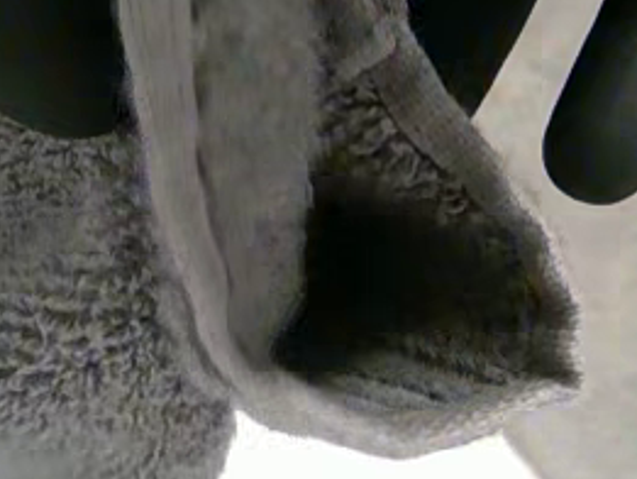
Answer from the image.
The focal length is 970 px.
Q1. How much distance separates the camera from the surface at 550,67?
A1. The depth of the surface at 550,67 is 55.7 cm.

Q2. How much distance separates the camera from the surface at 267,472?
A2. The depth of the surface at 267,472 is 40.9 cm.

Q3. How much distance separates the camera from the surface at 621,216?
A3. The depth of the surface at 621,216 is 55.5 cm.

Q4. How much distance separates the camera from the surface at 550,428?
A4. The depth of the surface at 550,428 is 59.3 cm.

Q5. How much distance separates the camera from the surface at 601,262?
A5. The depth of the surface at 601,262 is 56.4 cm.

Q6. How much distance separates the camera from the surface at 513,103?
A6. The depth of the surface at 513,103 is 57.0 cm.

